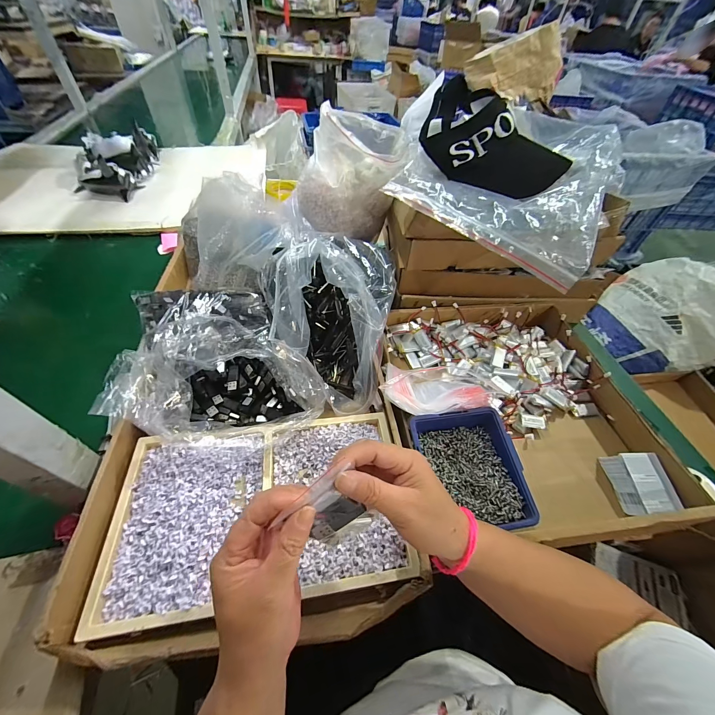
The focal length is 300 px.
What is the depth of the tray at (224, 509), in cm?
35.6
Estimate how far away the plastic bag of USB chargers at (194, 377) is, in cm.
40.8
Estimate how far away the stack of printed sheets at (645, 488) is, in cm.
40.0
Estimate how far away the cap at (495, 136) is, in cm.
47.3
